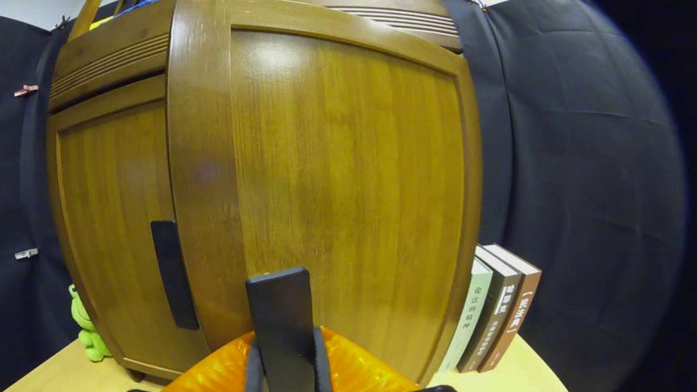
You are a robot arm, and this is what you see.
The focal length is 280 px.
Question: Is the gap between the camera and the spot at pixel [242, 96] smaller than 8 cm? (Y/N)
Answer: N.

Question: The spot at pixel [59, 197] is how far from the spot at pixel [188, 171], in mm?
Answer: ~296 mm.

